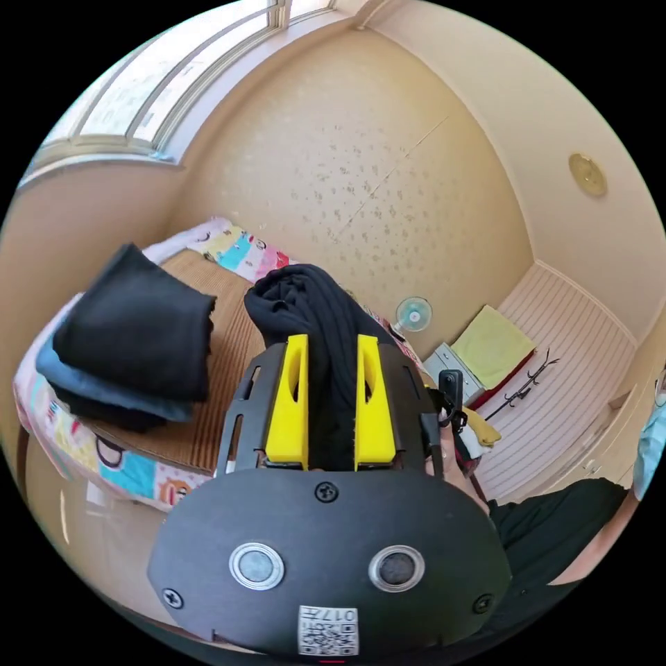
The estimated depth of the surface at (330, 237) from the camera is 164.2 centimeters.
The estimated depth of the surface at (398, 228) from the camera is 167.1 centimeters.
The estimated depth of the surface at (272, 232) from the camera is 151.5 centimeters.
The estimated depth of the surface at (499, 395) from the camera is 211.2 centimeters.
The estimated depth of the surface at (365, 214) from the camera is 154.5 centimeters.
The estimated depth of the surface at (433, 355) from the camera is 281.3 centimeters.
